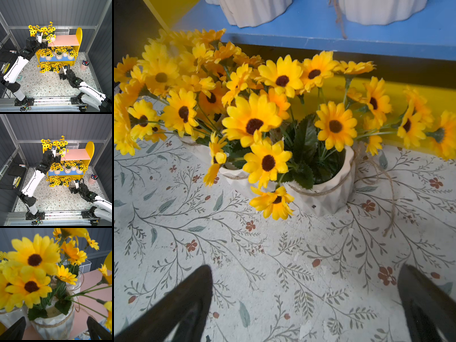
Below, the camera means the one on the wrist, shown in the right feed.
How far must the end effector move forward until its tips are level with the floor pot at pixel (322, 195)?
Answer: Approx. 4.2 inches
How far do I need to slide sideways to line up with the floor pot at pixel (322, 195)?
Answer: 0.5 inches to the right
